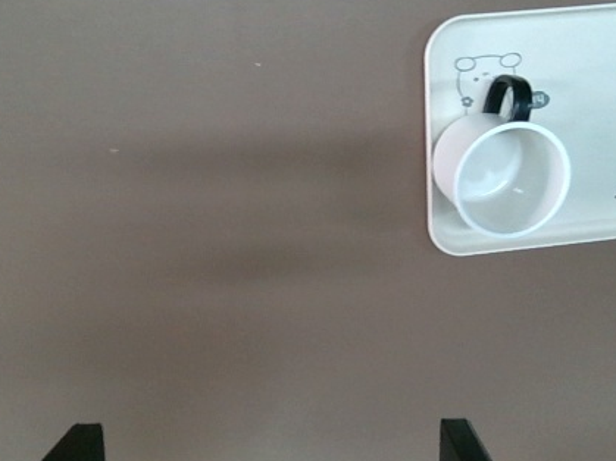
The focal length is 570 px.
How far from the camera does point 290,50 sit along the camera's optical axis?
0.471 metres

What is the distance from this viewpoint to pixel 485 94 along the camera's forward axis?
497 millimetres

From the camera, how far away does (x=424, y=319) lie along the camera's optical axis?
567 mm

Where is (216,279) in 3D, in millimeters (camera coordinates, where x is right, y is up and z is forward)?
(-85, -46, 535)

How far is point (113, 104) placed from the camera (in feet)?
1.556

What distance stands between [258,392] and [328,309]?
11.5 centimetres

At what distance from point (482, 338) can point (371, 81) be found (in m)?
0.285

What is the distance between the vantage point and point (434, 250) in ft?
1.784

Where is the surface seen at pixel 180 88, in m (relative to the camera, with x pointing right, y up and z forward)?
(-0.107, 0.119, 0.475)

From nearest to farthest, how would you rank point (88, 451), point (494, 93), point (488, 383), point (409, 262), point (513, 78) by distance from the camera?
point (88, 451), point (513, 78), point (494, 93), point (409, 262), point (488, 383)

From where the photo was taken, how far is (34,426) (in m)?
0.572

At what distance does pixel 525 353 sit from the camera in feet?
1.938

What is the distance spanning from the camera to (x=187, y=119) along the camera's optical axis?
1.587ft

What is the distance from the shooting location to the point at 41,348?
0.544m

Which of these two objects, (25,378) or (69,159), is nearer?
(69,159)

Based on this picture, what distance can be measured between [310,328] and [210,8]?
0.305 meters

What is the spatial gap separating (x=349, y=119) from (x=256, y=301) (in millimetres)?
192

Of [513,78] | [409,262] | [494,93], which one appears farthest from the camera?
[409,262]

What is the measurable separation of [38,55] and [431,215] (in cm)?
36.1

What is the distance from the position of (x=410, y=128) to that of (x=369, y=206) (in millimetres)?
79

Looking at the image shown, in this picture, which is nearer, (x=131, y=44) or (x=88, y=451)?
(x=88, y=451)

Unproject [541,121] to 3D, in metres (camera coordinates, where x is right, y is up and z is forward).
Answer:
(0.211, 0.099, 0.509)

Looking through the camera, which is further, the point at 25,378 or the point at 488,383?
the point at 488,383
